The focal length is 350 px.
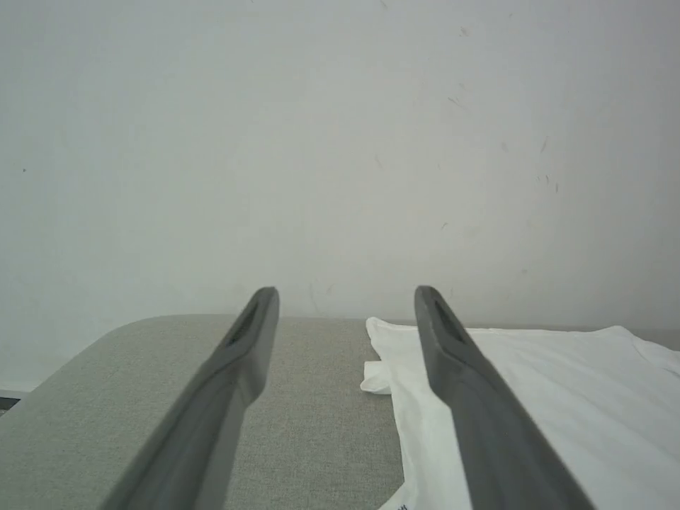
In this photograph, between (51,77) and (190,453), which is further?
(51,77)

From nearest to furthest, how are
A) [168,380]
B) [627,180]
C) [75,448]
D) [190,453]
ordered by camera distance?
[190,453] → [75,448] → [168,380] → [627,180]

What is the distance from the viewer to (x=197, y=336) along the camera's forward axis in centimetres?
49.0

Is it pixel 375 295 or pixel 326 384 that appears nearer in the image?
pixel 326 384

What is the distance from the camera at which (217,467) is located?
65 millimetres

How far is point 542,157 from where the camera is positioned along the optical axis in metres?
0.534

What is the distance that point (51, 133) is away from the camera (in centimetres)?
60.2

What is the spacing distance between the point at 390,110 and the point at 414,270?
271mm

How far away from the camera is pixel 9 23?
0.544m

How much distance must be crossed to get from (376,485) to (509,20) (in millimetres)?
590

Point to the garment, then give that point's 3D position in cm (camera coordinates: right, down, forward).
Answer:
(581, 404), at (23.0, 14.3, 32.3)

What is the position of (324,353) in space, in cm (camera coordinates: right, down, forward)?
(-1.9, 12.0, 43.0)

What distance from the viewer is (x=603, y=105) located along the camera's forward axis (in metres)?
0.500

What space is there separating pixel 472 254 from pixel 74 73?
0.718 meters

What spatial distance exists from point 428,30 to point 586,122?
0.916 ft

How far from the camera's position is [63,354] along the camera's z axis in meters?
0.782

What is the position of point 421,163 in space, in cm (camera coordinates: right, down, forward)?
(13.0, -14.5, 55.5)

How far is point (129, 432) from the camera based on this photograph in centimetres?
32.0
